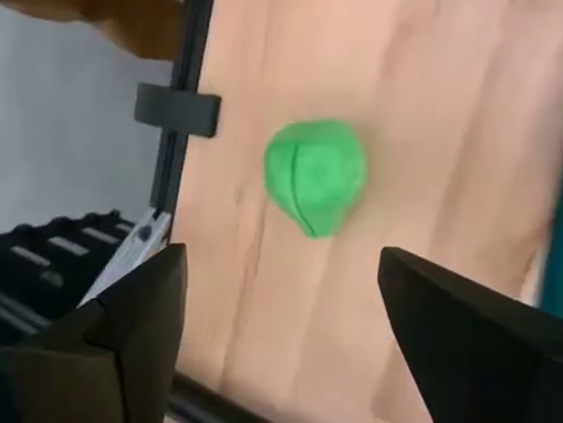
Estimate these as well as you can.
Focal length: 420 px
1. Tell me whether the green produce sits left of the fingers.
no
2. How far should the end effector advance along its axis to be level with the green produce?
Around 3.2 inches forward.
